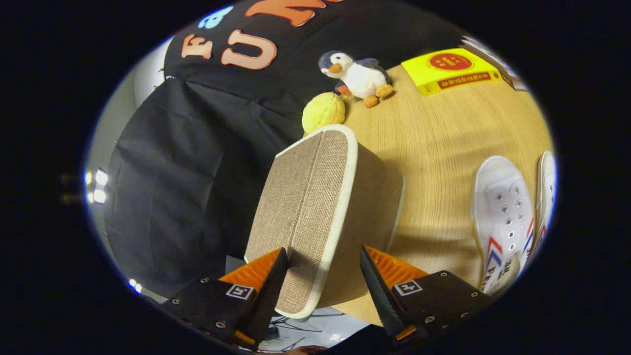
[INFO] which nearer the point at (262, 102) vs the table at (443, 147): The table at (443, 147).
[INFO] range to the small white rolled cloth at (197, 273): Not in this picture.
[INFO] the point at (189, 244) camera depth: 69.5 centimetres.
